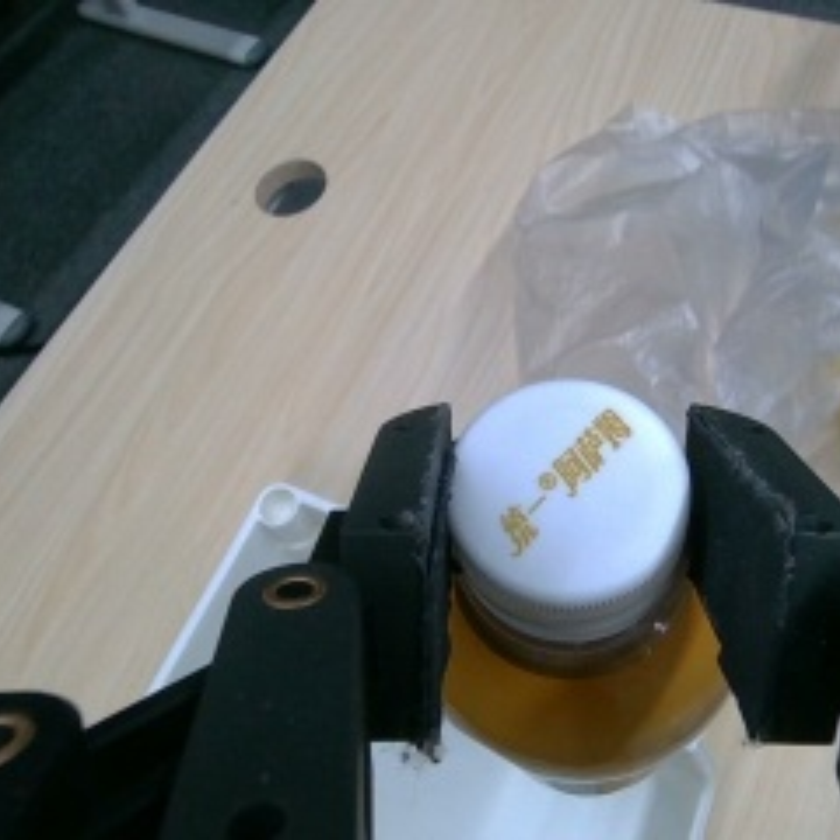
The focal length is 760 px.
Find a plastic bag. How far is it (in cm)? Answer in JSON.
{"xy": [785, 267], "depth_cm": 26.1}
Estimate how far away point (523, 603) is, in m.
0.09
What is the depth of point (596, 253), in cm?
33.4
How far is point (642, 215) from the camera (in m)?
0.34
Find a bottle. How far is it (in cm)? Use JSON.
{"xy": [582, 687], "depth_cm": 10.4}
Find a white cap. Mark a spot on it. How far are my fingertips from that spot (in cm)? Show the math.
Where the fingertips would meet: pixel (568, 470), depth ≈ 11.4 cm
White cap: pixel (568, 512), depth ≈ 9.0 cm
Forward = object depth - fingertip depth = 9.0 - 11.4 = -2.4 cm
Right of the fingertips ≈ -0.2 cm
Down from the fingertips ≈ 0.3 cm
Total distance = √(forward² + right² + down²) = √((-2.4)² + (-0.2)² + 0.3²) = 2.4 cm
